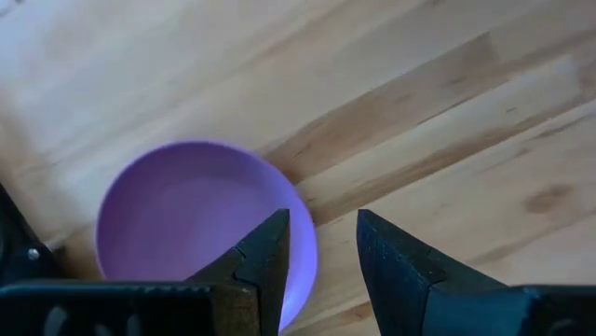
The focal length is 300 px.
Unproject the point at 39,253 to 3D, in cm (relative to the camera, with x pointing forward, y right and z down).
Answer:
(27.7, -24.2, 7.7)

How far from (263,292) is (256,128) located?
0.710ft

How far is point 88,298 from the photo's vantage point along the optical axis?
3.5 centimetres

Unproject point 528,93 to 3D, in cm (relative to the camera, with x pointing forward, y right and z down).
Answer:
(24.7, 18.9, -6.4)

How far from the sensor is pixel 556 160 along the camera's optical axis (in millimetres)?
255

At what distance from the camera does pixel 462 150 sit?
0.26m

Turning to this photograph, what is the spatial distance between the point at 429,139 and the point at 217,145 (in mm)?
179

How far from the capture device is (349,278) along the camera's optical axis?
28.5 cm

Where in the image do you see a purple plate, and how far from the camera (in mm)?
(187, 219), 282 mm

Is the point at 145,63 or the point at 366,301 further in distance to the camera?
the point at 366,301

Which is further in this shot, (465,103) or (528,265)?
(528,265)

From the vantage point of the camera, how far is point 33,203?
0.953ft

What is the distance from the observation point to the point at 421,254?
0.07 metres

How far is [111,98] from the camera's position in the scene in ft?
0.88

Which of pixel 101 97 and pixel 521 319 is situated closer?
pixel 521 319

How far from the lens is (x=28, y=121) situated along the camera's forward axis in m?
0.28

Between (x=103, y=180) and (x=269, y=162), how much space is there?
159 mm

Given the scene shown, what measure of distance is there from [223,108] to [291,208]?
0.10 m
